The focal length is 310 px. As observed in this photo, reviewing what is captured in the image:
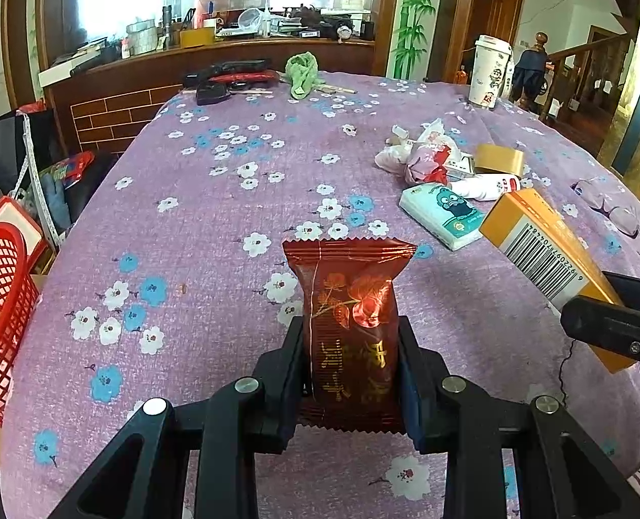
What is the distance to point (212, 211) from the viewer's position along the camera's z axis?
0.28 meters

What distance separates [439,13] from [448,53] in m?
0.18

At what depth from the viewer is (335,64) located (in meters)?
0.80

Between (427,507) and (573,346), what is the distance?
0.545 ft

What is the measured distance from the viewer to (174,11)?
0.70 metres

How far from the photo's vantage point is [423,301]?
0.700ft

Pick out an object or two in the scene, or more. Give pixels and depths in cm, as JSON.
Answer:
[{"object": "red snack packet", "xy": [352, 323], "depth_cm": 9.8}, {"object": "purple floral tablecloth", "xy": [210, 211], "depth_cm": 27.5}]

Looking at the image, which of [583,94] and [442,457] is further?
[583,94]

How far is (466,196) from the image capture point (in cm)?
30.1

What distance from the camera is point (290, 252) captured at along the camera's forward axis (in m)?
0.12

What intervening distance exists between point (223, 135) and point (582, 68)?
3439 mm

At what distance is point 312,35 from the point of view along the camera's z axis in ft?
2.38

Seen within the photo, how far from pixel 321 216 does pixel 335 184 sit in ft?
0.18

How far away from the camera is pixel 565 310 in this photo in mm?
99

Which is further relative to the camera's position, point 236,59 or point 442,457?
point 236,59

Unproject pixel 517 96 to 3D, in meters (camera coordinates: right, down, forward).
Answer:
(1.889, -1.584, 2.278)

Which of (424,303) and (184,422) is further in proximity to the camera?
(424,303)

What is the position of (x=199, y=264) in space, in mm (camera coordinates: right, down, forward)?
(-93, 4, 229)
